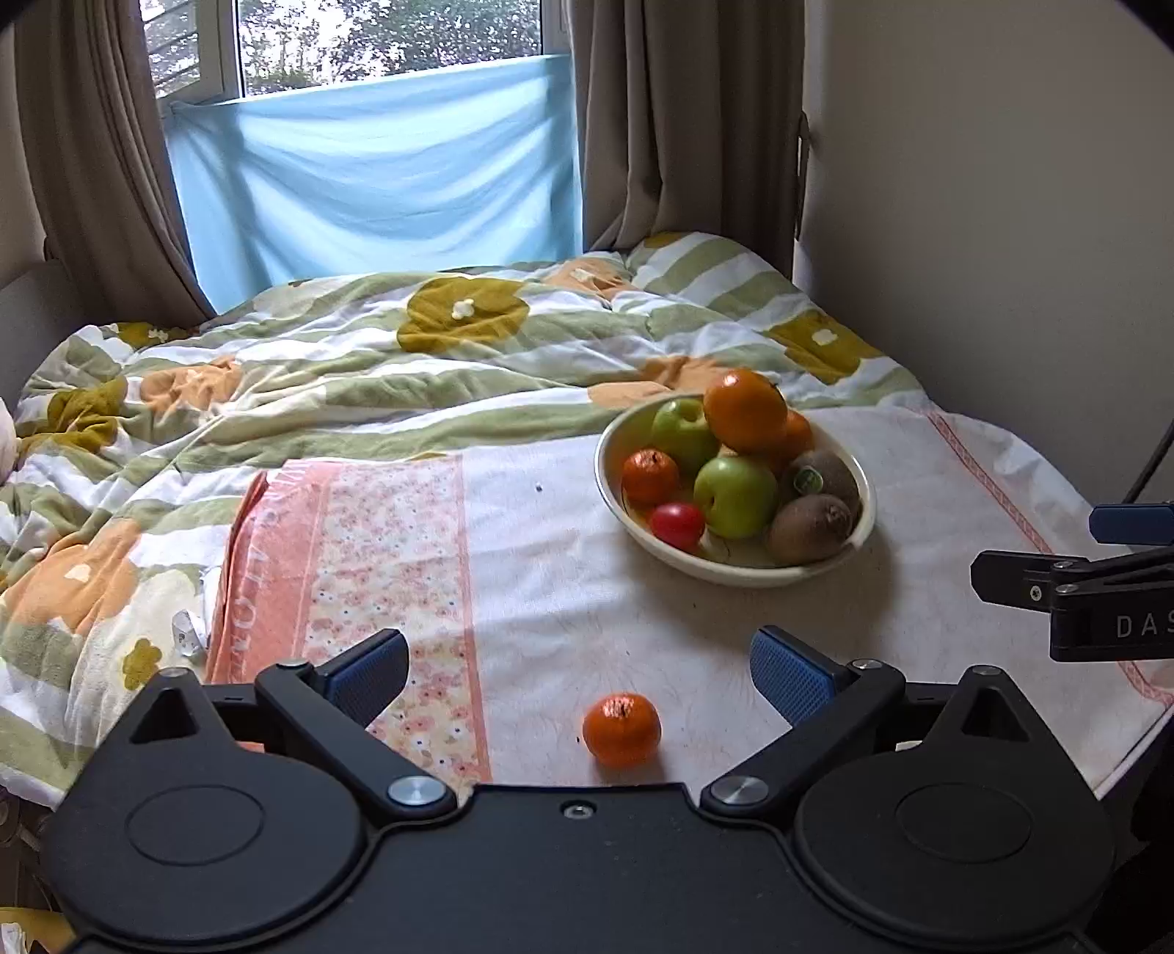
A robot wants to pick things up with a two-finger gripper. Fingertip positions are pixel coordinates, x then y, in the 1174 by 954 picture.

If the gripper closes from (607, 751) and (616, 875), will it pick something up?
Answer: No

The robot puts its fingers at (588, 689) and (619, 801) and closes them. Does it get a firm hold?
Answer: Yes

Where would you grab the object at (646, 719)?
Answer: [[561, 732], [680, 745]]

